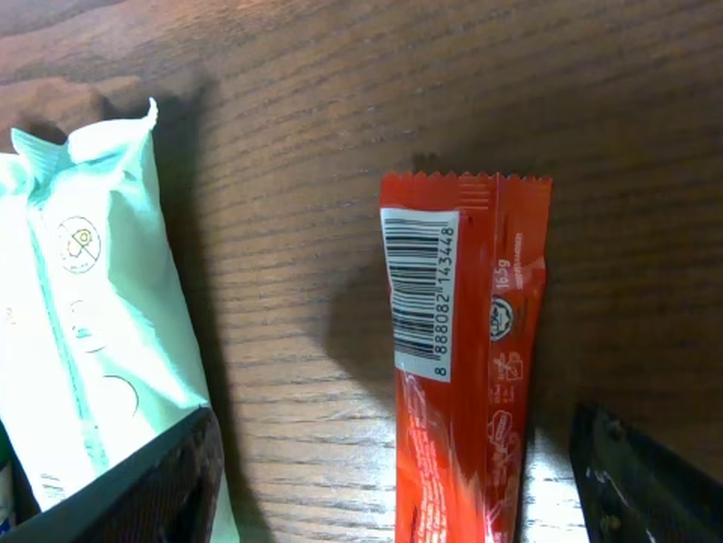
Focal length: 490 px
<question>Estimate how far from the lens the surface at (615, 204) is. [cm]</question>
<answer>8.8 centimetres</answer>
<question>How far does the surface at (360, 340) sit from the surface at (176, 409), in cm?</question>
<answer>5.0 centimetres</answer>
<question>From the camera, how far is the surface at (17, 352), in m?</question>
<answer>0.136 metres</answer>
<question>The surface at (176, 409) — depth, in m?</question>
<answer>0.124 metres</answer>
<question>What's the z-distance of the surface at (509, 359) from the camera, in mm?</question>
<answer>91 millimetres</answer>
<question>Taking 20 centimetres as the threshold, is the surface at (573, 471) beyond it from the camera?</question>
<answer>No</answer>
